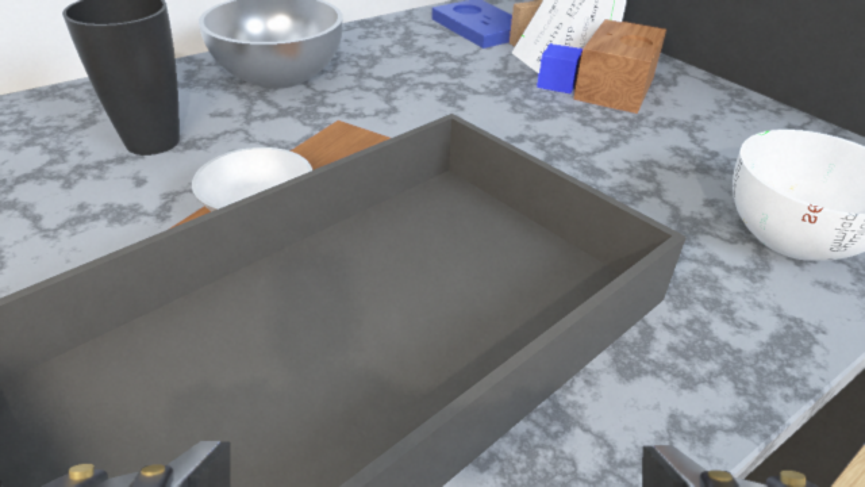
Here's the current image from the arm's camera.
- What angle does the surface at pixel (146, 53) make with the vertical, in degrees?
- 4 degrees
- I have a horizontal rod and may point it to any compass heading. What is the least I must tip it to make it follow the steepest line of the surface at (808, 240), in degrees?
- 74 degrees
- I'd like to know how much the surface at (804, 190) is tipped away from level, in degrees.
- 55 degrees
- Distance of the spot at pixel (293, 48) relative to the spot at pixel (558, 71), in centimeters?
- 25.7 cm
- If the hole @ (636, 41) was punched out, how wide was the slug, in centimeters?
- 3.2 cm
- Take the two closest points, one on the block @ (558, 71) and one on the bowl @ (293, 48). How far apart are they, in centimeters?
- 19.7 cm
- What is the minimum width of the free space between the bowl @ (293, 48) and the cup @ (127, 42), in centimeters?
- 6.0 cm
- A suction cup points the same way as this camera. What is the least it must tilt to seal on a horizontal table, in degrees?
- 51 degrees
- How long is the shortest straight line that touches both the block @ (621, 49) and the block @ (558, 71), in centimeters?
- 0.6 cm
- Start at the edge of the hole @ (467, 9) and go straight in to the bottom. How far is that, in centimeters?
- 0.5 cm
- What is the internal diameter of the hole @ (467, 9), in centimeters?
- 3.6 cm
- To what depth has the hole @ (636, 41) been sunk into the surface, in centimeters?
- 0.4 cm
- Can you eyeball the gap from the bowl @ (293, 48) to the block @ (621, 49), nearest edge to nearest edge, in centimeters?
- 23.1 cm
